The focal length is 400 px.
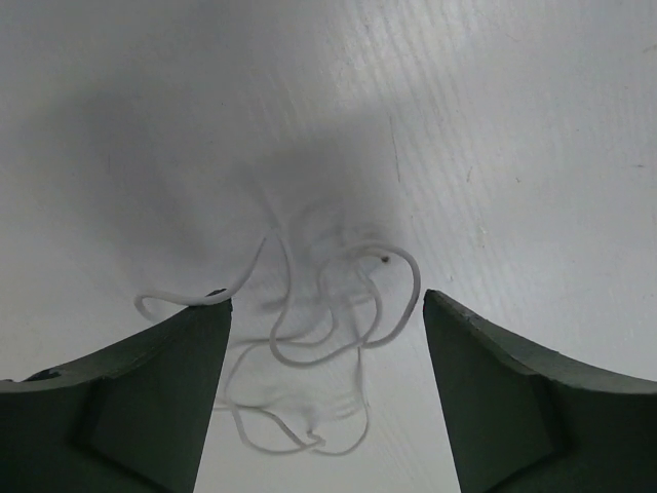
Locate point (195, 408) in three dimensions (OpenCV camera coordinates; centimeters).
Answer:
(-3.7, 4.3, 11.1)

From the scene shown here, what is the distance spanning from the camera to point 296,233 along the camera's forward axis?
15.7 cm

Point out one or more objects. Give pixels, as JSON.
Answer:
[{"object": "white cable", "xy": [339, 319]}]

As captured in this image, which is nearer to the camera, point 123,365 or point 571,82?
point 123,365

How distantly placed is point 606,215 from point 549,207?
2.7 cm

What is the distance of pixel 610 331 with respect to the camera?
19.9cm

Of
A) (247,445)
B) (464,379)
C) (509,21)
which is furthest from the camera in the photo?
(247,445)

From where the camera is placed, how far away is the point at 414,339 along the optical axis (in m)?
0.19

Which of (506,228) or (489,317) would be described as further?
(489,317)

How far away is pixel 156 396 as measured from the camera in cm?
8.6

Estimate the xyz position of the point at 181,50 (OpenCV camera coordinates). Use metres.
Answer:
(-0.046, -0.062, 0.123)

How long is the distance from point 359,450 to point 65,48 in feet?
0.73

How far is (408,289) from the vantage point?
175 mm

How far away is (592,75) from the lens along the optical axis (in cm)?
13.8

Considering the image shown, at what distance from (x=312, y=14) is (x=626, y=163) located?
0.13m

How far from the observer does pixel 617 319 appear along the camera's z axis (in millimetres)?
196

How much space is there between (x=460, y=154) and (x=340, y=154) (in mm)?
44

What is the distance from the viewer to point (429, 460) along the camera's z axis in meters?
0.24
